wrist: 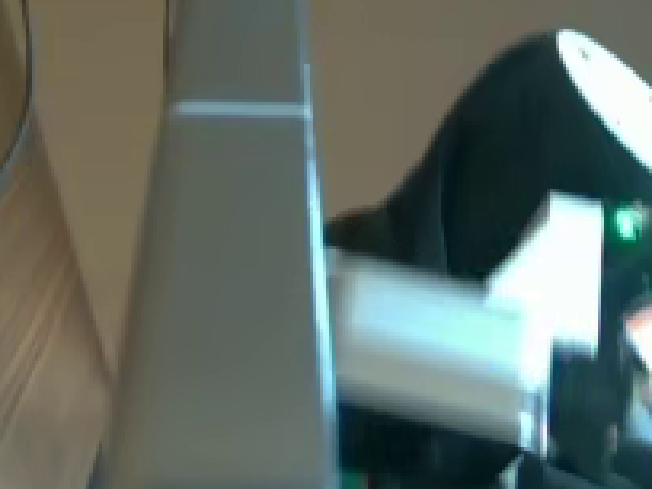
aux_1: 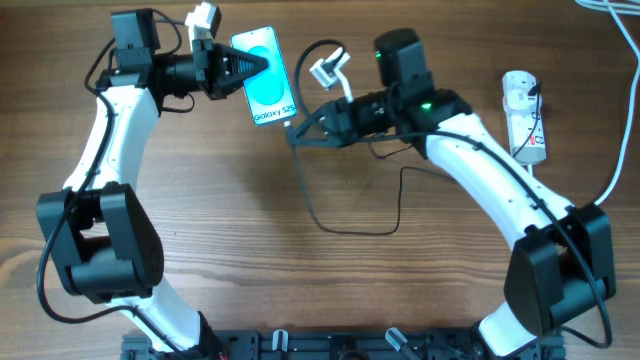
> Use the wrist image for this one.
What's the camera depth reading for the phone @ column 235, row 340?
about 2.7 inches
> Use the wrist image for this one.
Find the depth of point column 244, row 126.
about 3.5 inches
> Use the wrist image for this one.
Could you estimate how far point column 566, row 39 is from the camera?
about 10.5 inches
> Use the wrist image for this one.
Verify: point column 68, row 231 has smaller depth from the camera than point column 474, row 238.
no
